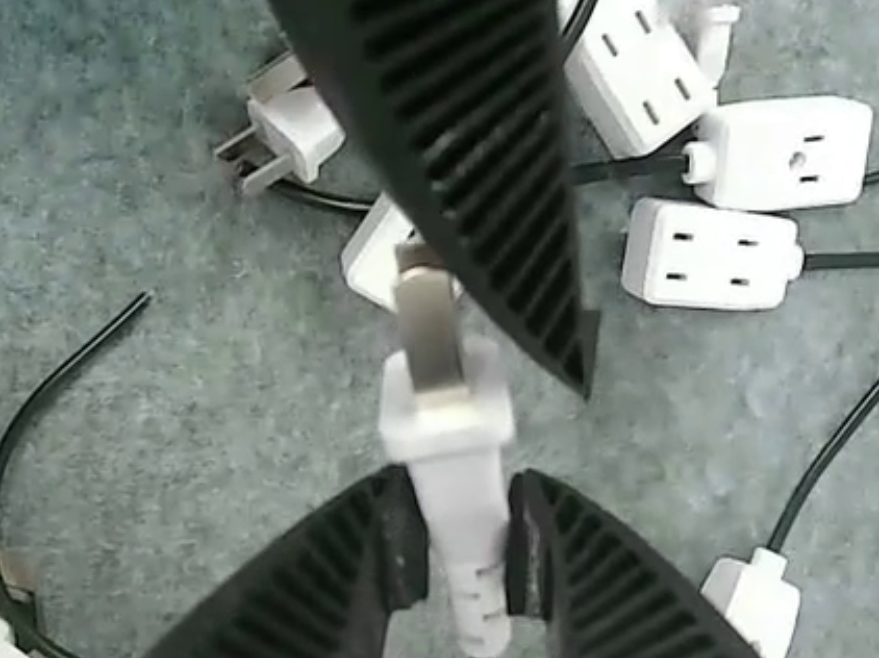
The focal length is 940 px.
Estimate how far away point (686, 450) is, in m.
0.30
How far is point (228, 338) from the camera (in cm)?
25.2
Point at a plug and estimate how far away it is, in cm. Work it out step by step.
Pixel: (692, 255)
Edge pixels: (707, 307), (720, 210)
Size in pixels = √((720 - 707)² + (307 - 210)²) = 98 px
Actual size ≈ 2.9 cm
Distance from the camera = focal length × actual size / size in pixels = 940 × 2.9 / 98 = 27.8 cm
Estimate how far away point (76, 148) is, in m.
0.23
